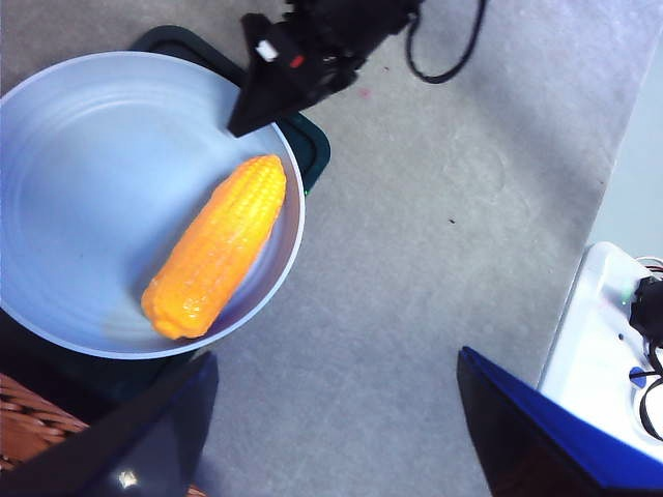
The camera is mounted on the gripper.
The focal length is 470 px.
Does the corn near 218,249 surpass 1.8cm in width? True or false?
True.
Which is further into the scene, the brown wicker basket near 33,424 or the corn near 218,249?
The corn.
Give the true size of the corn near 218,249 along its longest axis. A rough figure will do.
14cm.
